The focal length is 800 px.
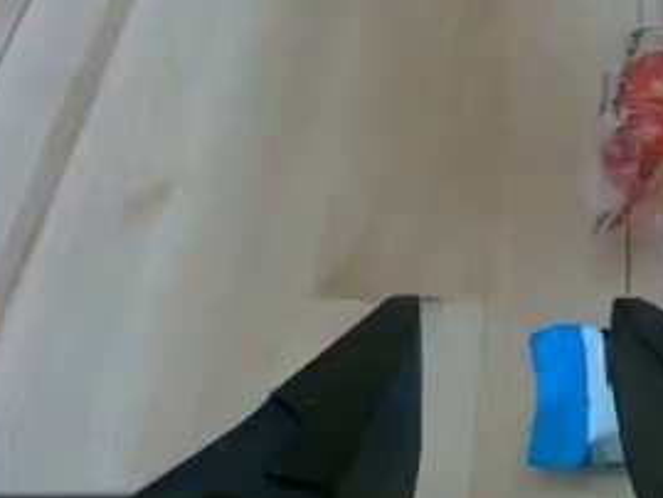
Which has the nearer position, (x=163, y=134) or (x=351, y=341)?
(x=351, y=341)

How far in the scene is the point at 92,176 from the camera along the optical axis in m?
0.25

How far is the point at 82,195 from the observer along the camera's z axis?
0.809 ft

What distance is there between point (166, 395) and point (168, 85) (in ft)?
0.34

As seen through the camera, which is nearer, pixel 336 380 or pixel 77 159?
pixel 336 380

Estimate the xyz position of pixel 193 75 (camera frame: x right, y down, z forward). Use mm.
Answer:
(-43, -55, 258)

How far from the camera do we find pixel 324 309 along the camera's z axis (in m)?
0.20

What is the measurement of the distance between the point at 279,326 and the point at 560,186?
7.9 centimetres

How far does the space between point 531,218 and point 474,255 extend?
17 mm

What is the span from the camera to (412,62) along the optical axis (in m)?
0.23

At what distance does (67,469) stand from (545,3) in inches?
7.07

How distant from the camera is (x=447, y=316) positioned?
19.1cm

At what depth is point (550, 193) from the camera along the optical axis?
7.81 inches

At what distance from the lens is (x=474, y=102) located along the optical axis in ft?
0.72

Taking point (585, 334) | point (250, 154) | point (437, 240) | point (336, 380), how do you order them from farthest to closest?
1. point (250, 154)
2. point (437, 240)
3. point (585, 334)
4. point (336, 380)

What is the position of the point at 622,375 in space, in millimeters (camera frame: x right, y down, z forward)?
(36, 16, 96)

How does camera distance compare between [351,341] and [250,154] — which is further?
[250,154]

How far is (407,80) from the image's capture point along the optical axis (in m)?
0.23

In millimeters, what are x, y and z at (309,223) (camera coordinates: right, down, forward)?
(-5, -7, 217)

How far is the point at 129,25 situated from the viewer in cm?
28.0

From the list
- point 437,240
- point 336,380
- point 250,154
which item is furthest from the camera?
point 250,154

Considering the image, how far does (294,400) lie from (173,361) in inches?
5.42

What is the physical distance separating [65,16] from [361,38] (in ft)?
0.38
